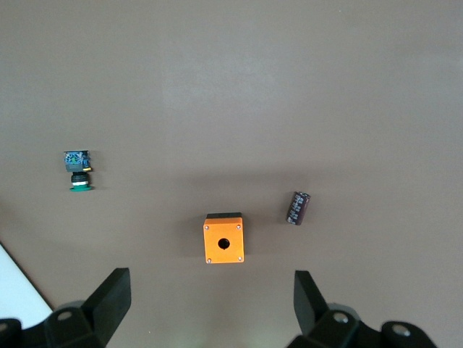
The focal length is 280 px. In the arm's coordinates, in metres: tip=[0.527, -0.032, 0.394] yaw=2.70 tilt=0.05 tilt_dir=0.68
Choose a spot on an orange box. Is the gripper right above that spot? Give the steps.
Orange box: at (222, 228)
Going straight down, the gripper lands at: (230, 172)
Error right in the picture ≈ -0.015 m
Error up in the picture ≈ -0.095 m
Picture right, in the arm's axes = (cos(yaw), sin(yaw)) = (cos(2.70), sin(2.70)) = (-0.904, 0.427)
Picture up, in the arm's axes = (-sin(yaw), cos(yaw)) = (-0.427, -0.904)
Move = error right × picture right + error up × picture up = -0.015 × (-0.904, 0.427) + (-0.095) × (-0.427, -0.904) = (0.054, 0.079) m
Goal = tip + move = (0.527, -0.032) + (0.054, 0.079) = (0.581, 0.047) m
Length of the move = √(0.054² + 0.079²) = 0.096 m
Lined up (within 0.02 m)? 0.096 ≥ 0.02, so no
